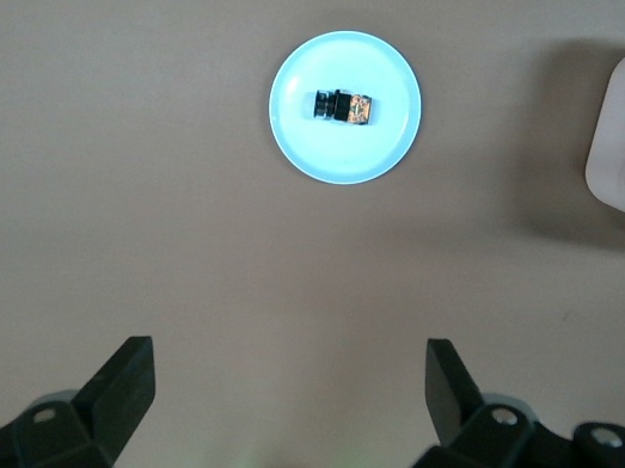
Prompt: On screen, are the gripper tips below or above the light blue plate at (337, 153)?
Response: below

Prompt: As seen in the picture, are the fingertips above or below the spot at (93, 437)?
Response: above

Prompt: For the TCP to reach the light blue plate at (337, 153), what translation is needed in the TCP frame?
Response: 33 mm to the right, 70 mm up, 436 mm forward

